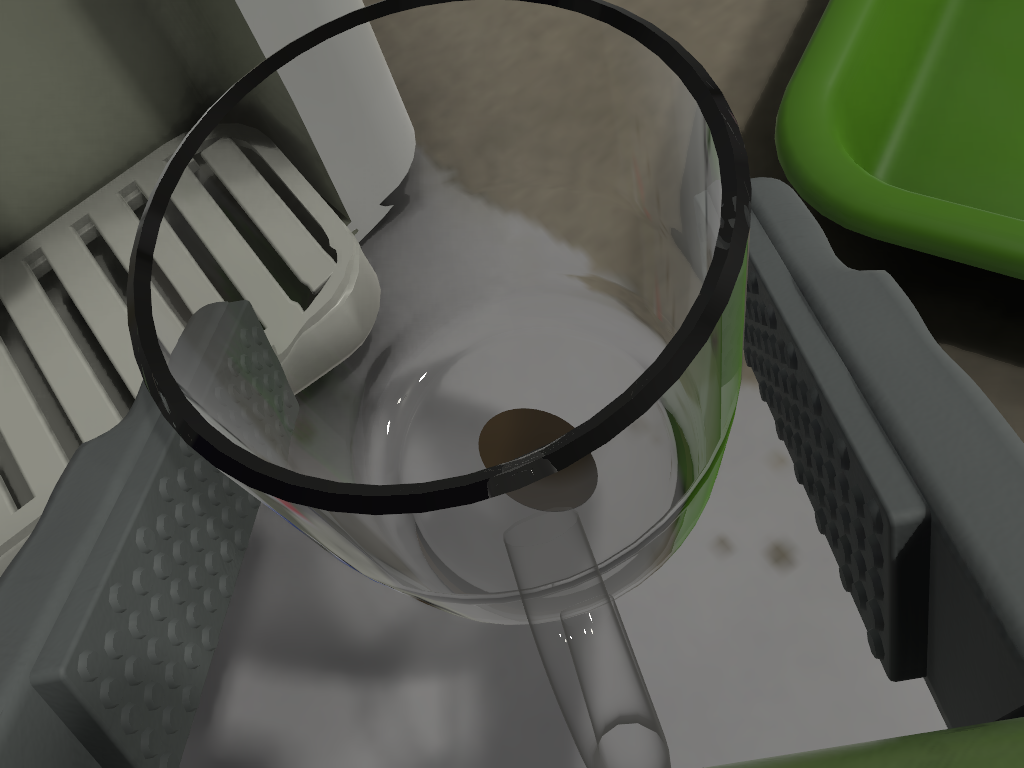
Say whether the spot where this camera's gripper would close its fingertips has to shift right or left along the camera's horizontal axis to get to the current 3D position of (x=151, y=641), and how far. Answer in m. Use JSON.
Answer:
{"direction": "left", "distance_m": 0.034}

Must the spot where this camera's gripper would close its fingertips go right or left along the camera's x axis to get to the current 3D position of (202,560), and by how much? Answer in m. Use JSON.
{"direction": "left", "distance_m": 0.034}

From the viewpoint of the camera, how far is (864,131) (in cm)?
24.2

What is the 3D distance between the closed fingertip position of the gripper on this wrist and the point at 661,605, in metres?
0.101

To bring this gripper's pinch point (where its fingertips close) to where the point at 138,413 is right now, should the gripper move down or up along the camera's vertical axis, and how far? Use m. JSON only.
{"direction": "down", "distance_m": 0.019}

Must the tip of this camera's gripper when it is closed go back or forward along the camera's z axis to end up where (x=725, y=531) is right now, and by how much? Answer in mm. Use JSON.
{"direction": "forward", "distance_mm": 70}

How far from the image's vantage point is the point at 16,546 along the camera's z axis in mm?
209

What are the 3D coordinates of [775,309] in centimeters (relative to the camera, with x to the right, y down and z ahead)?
(3.0, -0.8, 10.2)

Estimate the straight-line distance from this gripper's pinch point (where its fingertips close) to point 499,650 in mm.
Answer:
104

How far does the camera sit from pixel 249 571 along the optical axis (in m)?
0.235

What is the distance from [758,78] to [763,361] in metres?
0.190

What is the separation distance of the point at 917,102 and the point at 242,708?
0.799ft

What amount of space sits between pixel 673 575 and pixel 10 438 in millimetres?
163

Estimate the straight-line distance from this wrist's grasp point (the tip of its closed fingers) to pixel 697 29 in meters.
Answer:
0.185

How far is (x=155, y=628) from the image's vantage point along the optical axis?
9.8 cm

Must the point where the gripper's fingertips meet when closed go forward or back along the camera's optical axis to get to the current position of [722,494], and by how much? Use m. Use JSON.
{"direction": "forward", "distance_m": 0.074}

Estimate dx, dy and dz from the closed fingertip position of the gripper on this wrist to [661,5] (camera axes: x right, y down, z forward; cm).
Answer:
(5.3, -10.9, 15.1)

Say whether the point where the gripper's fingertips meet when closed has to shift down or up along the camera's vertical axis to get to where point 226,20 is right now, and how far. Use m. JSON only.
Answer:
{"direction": "up", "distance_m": 0.071}

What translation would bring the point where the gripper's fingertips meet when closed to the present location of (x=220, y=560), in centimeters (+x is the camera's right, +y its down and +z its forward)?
(-3.3, 3.8, -3.0)

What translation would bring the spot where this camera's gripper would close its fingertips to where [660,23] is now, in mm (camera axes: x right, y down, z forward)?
(52, -102, 148)
